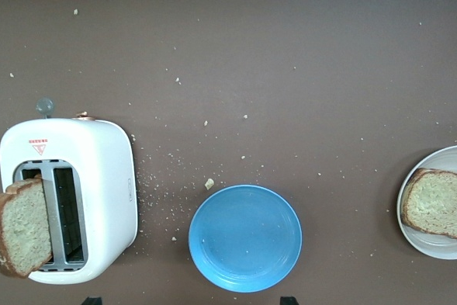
**Question:** If the camera had to face the toaster squarely, which way would it rotate, left or right?
**Answer:** left

**Question:** With 12 o'clock as straight ahead, which is closer to the direction of the toaster for a viewer in front of the camera looking back at it: 3 o'clock or 9 o'clock?
**Answer:** 3 o'clock

